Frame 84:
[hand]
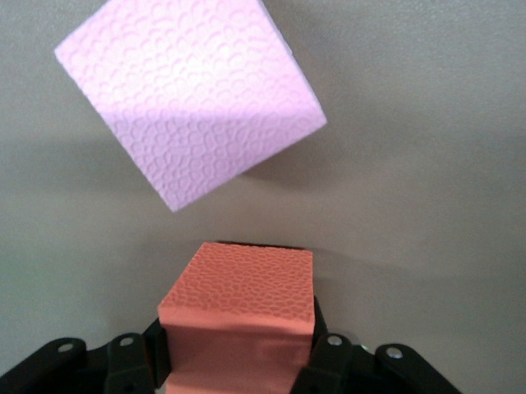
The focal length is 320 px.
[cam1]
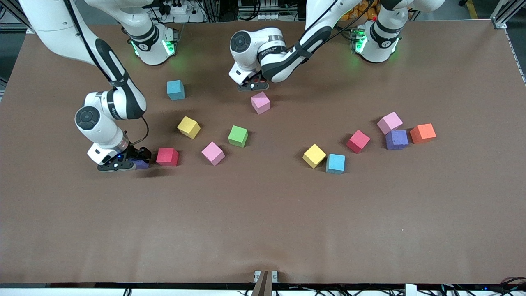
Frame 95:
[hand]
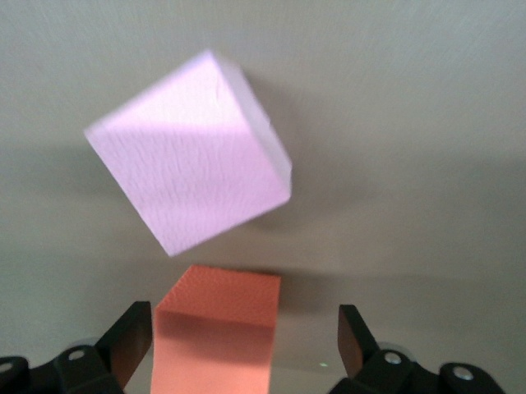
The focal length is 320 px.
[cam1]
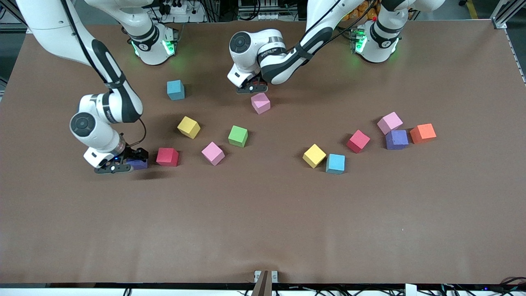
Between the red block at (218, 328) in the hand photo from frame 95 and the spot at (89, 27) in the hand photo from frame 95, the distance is 0.166 meters.
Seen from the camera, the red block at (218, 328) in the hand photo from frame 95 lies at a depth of 0.147 meters.
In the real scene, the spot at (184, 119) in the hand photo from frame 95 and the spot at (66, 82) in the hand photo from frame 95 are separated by 0.108 meters, point to point.
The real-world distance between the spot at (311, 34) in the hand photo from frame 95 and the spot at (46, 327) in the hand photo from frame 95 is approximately 0.268 meters.
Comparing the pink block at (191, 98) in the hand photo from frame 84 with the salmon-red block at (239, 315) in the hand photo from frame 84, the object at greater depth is the salmon-red block.
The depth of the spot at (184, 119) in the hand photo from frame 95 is 0.114 meters.
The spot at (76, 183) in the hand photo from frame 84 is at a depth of 0.178 meters.
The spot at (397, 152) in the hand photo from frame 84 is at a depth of 0.149 meters.
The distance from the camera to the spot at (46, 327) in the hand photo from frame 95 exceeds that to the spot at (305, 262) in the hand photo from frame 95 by 0.037 meters.
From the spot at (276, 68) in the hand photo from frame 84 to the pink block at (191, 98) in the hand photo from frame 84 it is 0.026 meters.
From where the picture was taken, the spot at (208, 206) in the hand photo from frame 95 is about 0.124 meters away.
